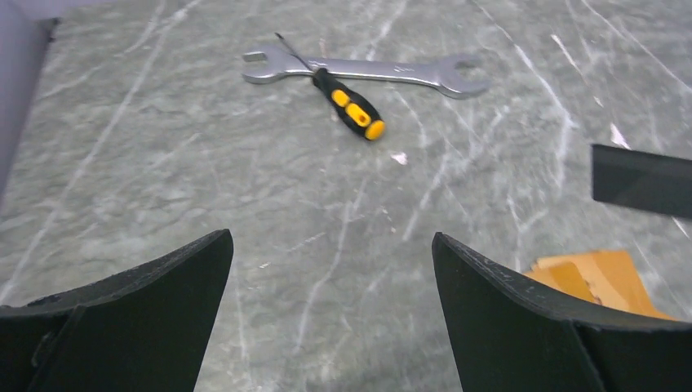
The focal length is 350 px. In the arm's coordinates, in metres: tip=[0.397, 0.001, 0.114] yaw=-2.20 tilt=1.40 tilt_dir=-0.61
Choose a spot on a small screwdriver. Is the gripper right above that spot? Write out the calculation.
Small screwdriver: pixel (359, 114)
Where the gripper would land: (345, 297)
Offset right in the image ≈ 0.011 m
Offset up in the image ≈ 0.136 m
Image right, in the arm's axes = (cos(yaw), sin(yaw)) = (cos(-2.20), sin(-2.20)) = (-0.589, -0.808)
Image up, in the arm's axes = (-sin(yaw), cos(yaw)) = (0.808, -0.589)
Move = offset right × image right + offset up × image up = 0.011 × (-0.589, -0.808) + 0.136 × (0.808, -0.589) = (0.103, -0.089) m
New position = tip + move = (0.397, 0.001) + (0.103, -0.089) = (0.500, -0.088) m
Distance to move = √(0.103² + (-0.089)²) = 0.136 m
Lined up (within 0.02 m)? 0.136 ≥ 0.02, so no
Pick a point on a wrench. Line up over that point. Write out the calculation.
Wrench: pixel (436, 73)
Where the gripper would land: (345, 297)
Offset right in the image ≈ 0.079 m
Offset up in the image ≈ 0.195 m
Image right, in the arm's axes = (cos(yaw), sin(yaw)) = (cos(-2.20), sin(-2.20)) = (-0.589, -0.808)
Image up, in the arm's axes = (-sin(yaw), cos(yaw)) = (0.808, -0.589)
Move = offset right × image right + offset up × image up = 0.079 × (-0.589, -0.808) + 0.195 × (0.808, -0.589) = (0.111, -0.179) m
New position = tip + move = (0.397, 0.001) + (0.111, -0.179) = (0.508, -0.178) m
Distance to move = √(0.111² + (-0.179)²) = 0.211 m
Already lined up (within 0.02 m)? 0.211 ≥ 0.02, so no
